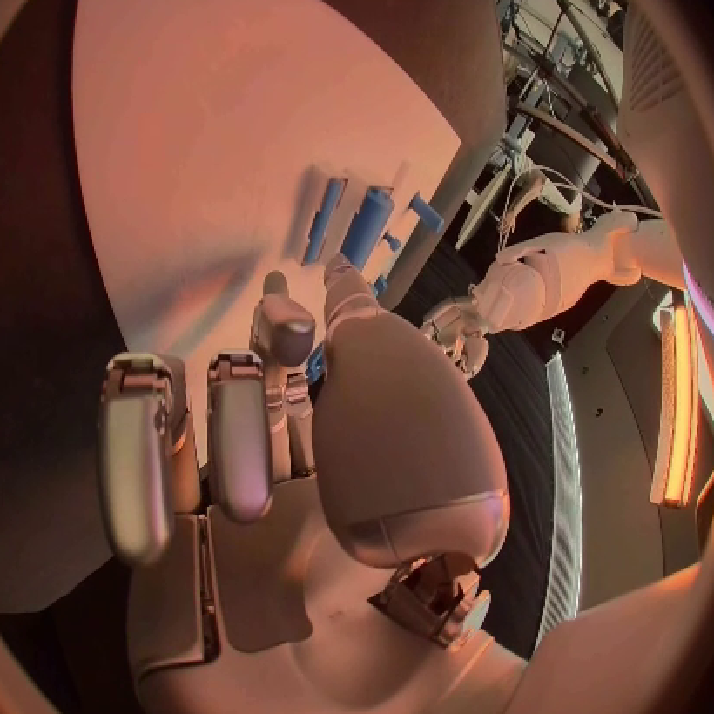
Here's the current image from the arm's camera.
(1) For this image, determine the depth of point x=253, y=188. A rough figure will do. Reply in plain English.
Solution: In this image, the depth of point x=253, y=188 is roughly 94 mm.
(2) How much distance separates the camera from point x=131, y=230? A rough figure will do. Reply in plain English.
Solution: Point x=131, y=230 appears at a camera distance of 55 mm.
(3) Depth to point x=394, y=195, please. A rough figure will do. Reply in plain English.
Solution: The z-distance from the camera to point x=394, y=195 is 214 mm.
